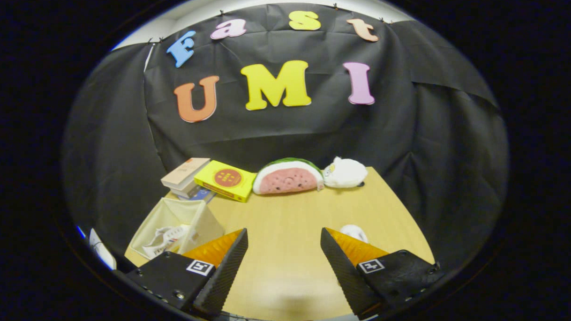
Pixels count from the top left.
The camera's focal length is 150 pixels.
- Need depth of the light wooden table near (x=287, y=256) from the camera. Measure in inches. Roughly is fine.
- Estimated at 13 inches.
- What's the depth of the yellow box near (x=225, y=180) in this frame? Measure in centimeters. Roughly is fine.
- Looks like 62 centimeters.
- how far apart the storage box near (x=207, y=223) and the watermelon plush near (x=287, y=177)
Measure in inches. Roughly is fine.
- Looks like 14 inches.
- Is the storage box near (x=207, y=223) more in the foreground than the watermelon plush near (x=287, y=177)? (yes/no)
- Yes.
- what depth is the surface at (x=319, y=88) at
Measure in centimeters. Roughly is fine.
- Roughly 71 centimeters.
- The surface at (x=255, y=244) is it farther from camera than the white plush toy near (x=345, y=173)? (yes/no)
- No.
